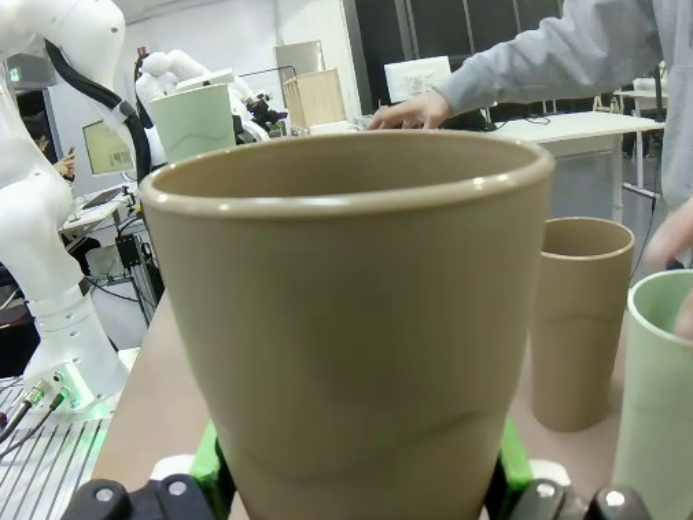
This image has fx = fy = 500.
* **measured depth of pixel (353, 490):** 90 millimetres
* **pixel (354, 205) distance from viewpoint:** 65 millimetres
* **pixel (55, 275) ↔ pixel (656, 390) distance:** 800 millimetres
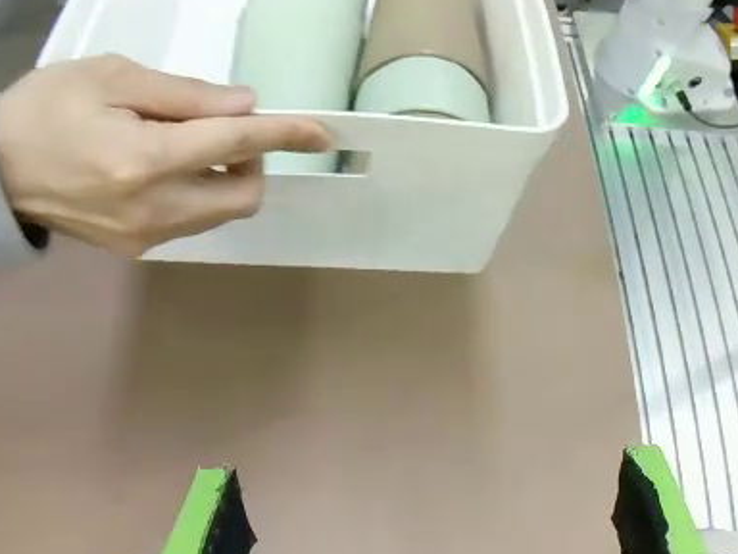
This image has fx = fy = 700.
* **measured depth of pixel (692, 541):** 99 millimetres
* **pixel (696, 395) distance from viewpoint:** 709 millimetres
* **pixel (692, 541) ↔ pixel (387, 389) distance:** 450 millimetres
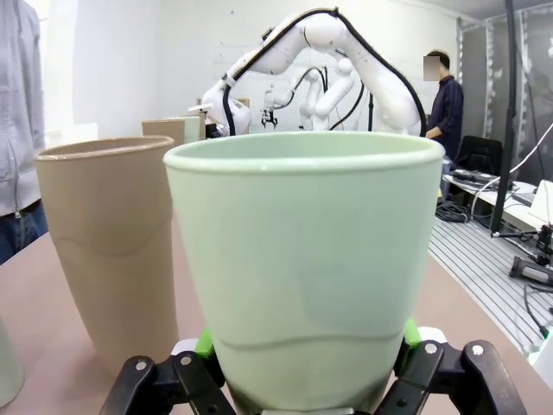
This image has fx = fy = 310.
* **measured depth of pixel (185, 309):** 277 millimetres
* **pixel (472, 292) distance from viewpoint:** 549 millimetres
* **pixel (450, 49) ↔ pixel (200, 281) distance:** 4551 millimetres
